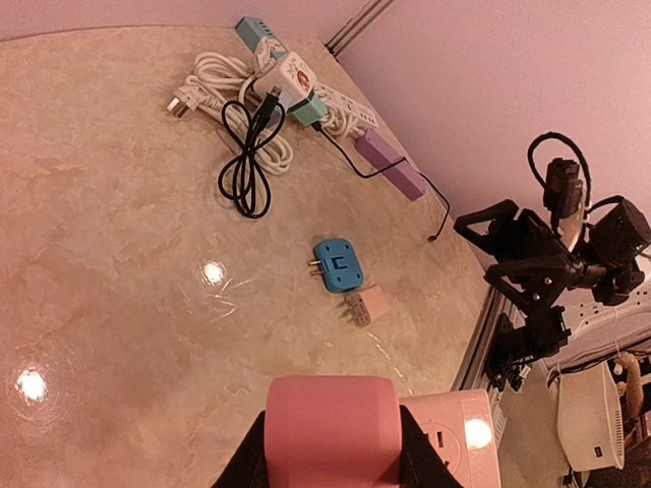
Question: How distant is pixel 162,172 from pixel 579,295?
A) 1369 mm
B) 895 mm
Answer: B)

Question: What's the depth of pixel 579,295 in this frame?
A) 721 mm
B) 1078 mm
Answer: A)

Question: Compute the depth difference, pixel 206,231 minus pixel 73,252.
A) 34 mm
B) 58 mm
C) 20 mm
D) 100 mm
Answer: D)

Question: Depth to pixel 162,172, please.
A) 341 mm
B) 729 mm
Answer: A)

